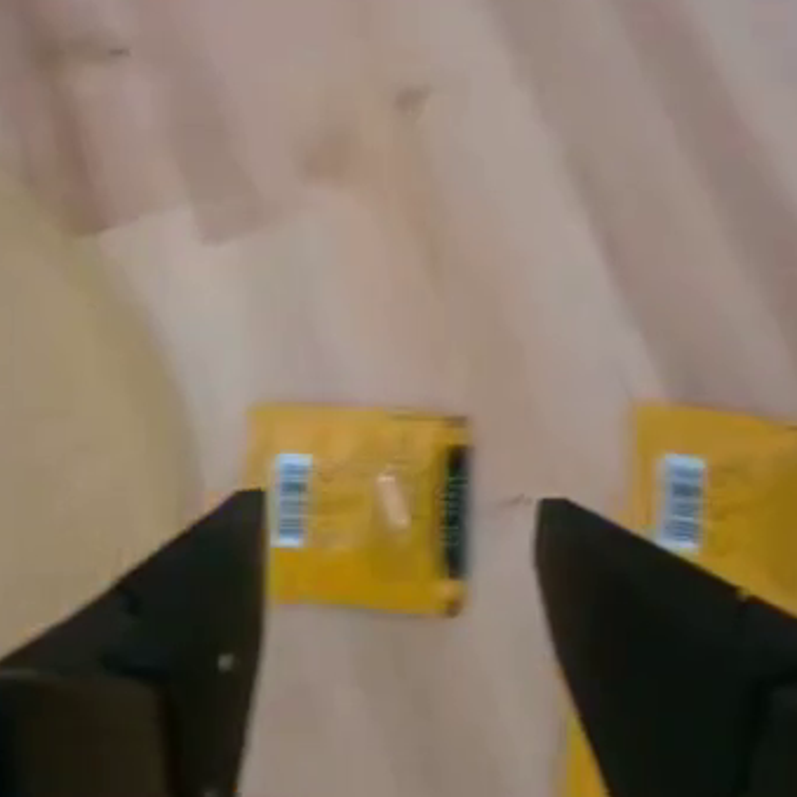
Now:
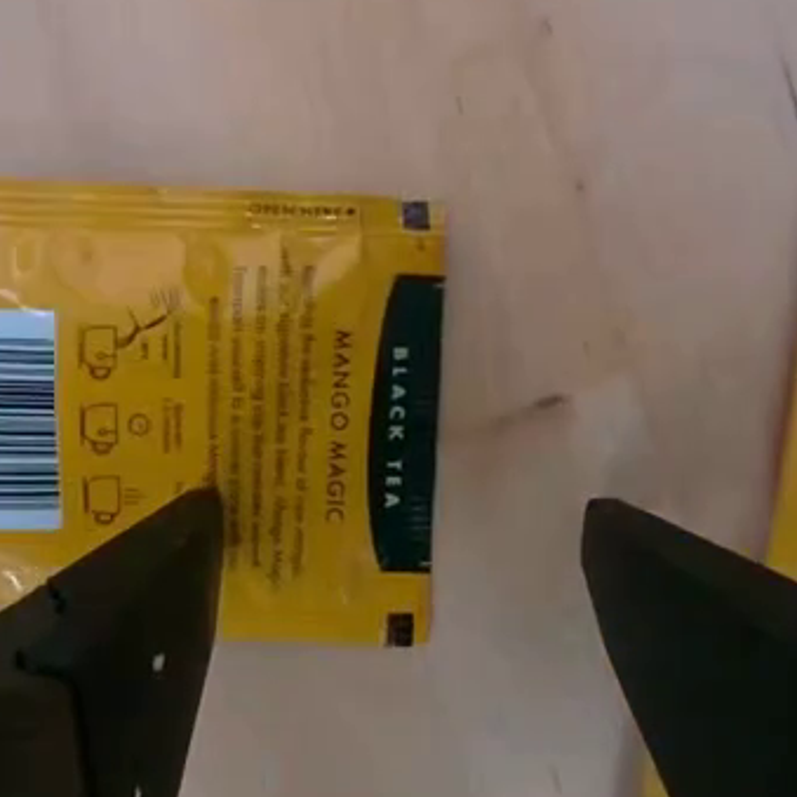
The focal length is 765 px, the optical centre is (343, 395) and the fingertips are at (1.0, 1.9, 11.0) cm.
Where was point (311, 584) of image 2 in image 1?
[408, 584]
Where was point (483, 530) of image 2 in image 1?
[490, 559]
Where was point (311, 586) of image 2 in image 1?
[408, 585]
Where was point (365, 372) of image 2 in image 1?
[434, 485]
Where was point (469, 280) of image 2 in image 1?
[483, 448]
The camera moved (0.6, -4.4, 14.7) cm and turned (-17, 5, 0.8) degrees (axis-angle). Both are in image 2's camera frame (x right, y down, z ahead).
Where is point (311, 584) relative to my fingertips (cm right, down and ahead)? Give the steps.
In image 1: (408, 584)
Lens distortion: small
Corrected for the turn = (408, 584) rotated by (17, -5, -0.8) degrees = (341, 352)
Shift in y = 352 − 584 = -232 px
Pixels from centre = 352 − 395 = -43 px
Depth = (focal length × move down − pixels from centre × move ahead) / shift = (765 × (-4.4) − (-43) × 14.7) / (-232) = (-3366 − (-632.1)) / (-232) = -2733.9 / (-232) = 11.8 cm
Right of the camera = (x − centre x) × depth / focal length = (311 − 343) × 11.8 / 765 = -0.5 cm
Down from the camera = (y − centre y) × depth / focal length = (584 − 395) × 11.8 / 765 = 2.9 cm
Offset = (right, down, depth) − fingertips = (-0.5, 2.9, 11.8) − (1.0, 1.9, 11.0) = (-1.5, 1.0, 0.8) cm
Would closing now pinch that exact spot? maybe
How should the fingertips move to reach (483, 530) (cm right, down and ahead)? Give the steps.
In image 1: (490, 559)
Lens distortion: small
Corrected for the turn = (490, 559) rotated by (17, -5, -0.8) degrees = (420, 327)
Shift in y = 327 − 530 = -203 px
Pixels from centre = 327 − 395 = -68 px
Depth = (focal length × move down − pixels from centre × move ahead) / shift = (765 × (-4.4) − (-68) × 14.7) / (-203) = (-3366 − (-999.6)) / (-203) = -2366.4 / (-203) = 11.7 cm
Right of the camera = (x − centre x) × depth / focal length = (483 − 343) × 11.7 / 765 = 2.1 cm
Down from the camera = (y − centre y) × depth / focal length = (530 − 395) × 11.7 / 765 = 2.1 cm
Offset = (right, down, depth) − fingertips = (2.1, 2.1, 11.7) − (1.0, 1.9, 11.0) = (1.1, 0.2, 0.7) cm
Would closing now pinch that exact spot? maybe
